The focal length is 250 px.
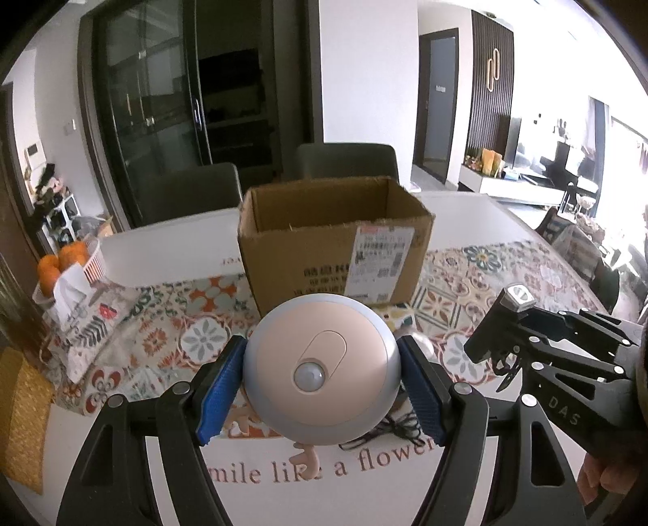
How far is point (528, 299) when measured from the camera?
125 mm

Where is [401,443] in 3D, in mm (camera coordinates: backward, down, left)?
(-221, 187, -89)

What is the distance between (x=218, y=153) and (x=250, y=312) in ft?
9.482

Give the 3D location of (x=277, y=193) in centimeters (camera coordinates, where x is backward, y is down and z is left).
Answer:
(-37.6, -13.0, 7.0)

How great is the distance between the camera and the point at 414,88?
113.0cm

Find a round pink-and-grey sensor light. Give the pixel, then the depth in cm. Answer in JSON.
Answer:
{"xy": [322, 366], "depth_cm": 9.2}

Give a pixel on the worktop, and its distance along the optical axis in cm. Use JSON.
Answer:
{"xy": [170, 247], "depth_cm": 52.7}

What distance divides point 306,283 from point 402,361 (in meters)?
0.222

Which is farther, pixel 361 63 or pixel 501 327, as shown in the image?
pixel 361 63

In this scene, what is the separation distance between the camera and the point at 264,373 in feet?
0.305

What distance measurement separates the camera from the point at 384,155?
2.617 feet

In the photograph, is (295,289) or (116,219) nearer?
(295,289)

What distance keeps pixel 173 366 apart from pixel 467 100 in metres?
3.066

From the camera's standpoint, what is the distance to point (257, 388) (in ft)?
0.303

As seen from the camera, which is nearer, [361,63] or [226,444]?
[226,444]

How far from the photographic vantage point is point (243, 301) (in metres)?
0.392

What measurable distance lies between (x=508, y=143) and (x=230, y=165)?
3147 millimetres

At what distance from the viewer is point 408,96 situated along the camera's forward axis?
1.167 metres

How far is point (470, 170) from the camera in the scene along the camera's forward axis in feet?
6.936
